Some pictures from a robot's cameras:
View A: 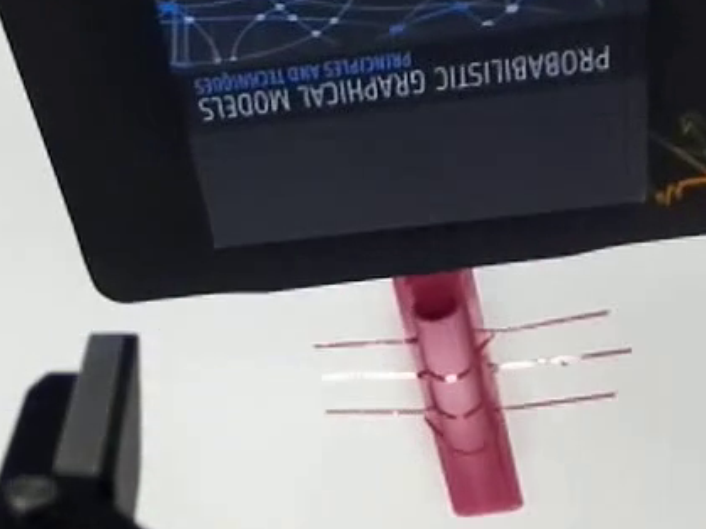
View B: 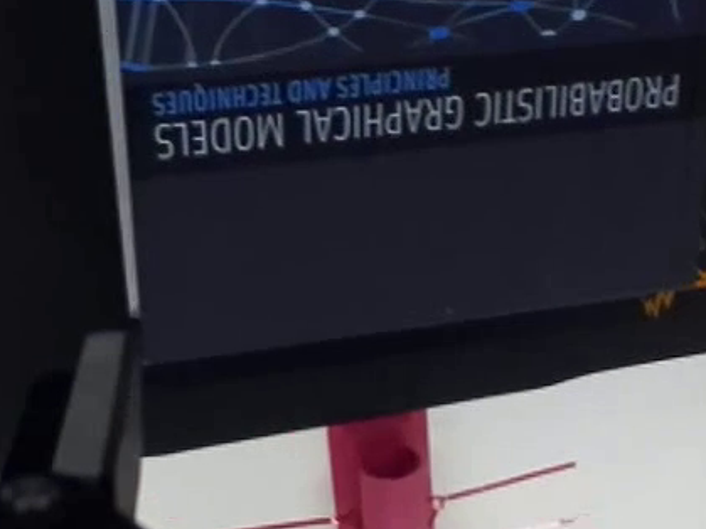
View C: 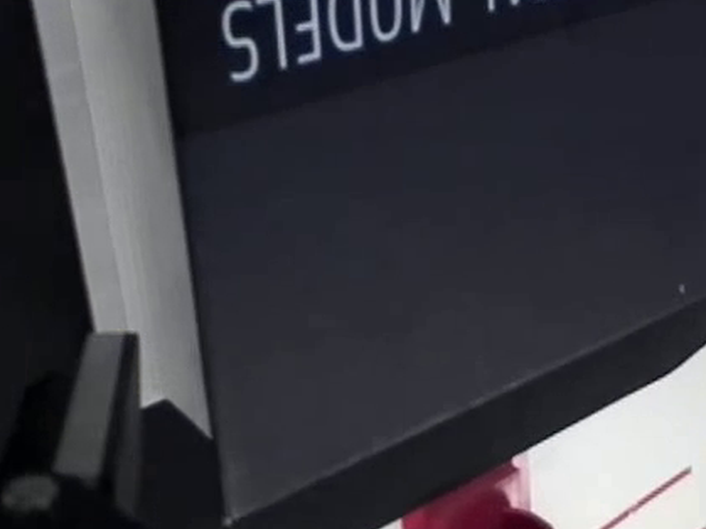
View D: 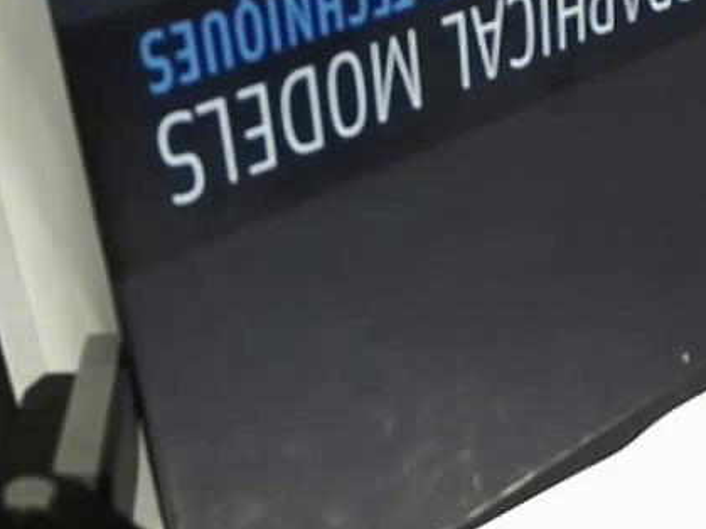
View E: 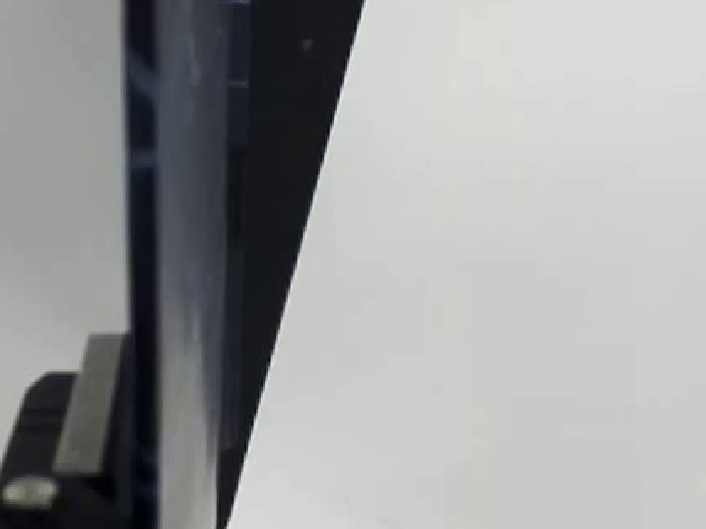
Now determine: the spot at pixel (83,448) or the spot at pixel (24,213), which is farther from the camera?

The spot at pixel (24,213) is farther.

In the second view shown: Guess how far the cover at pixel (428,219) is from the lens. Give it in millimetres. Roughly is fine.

It's roughly 392 mm from the lens.

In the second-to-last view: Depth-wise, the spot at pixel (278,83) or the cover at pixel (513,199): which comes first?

The spot at pixel (278,83) is closer.

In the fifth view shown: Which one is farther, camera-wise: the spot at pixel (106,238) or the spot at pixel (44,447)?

The spot at pixel (106,238) is further away.

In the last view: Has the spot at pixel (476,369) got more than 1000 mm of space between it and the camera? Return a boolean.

false

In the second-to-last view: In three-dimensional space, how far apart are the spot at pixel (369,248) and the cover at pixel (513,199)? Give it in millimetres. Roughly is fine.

My estimate is 28 mm.

